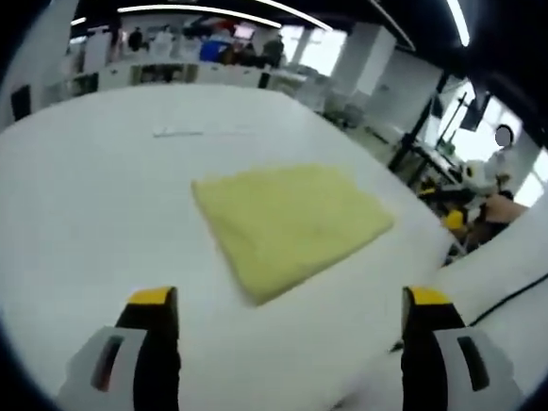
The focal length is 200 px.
Looking at pixel (180,72) and pixel (125,163), the camera sits closer to pixel (125,163).
The z-distance from the camera to pixel (319,35) is 184.6 inches.
Seen from the camera, pixel (239,197) lies at a depth of 12.5 inches.
From the lens, pixel (137,284) is about 6.9 inches away.
The camera depth at pixel (316,186) is 16.1 inches.
Pixel (316,186) and pixel (239,197) sit about 6.8 inches from each other.
